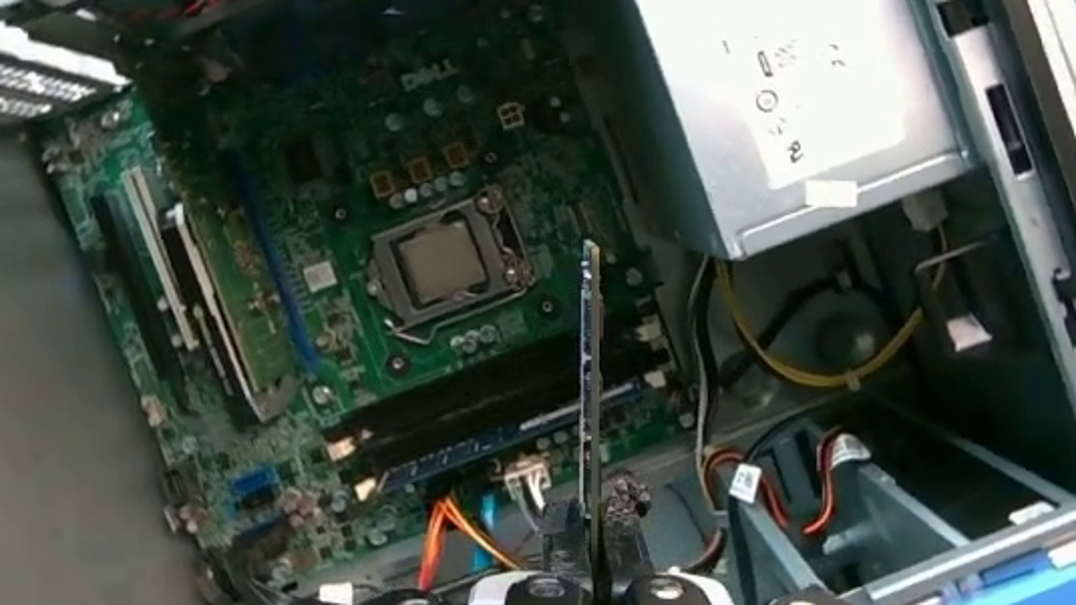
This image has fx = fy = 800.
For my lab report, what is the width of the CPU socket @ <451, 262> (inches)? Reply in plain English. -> Width-wise, the CPU socket @ <451, 262> comes in at 1.9 in.
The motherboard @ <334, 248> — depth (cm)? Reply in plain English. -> The motherboard @ <334, 248> sits 37.3 cm from the camera.
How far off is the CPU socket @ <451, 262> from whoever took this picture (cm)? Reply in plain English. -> The camera is separated from the CPU socket @ <451, 262> by 36.9 cm.
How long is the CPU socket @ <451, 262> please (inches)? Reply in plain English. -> Taking its longest dimension, the CPU socket @ <451, 262> measures about 2.8 in.
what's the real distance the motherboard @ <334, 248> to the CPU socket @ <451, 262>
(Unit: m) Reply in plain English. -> The actual distance between the motherboard @ <334, 248> and the CPU socket @ <451, 262> is close to 0.056 m.
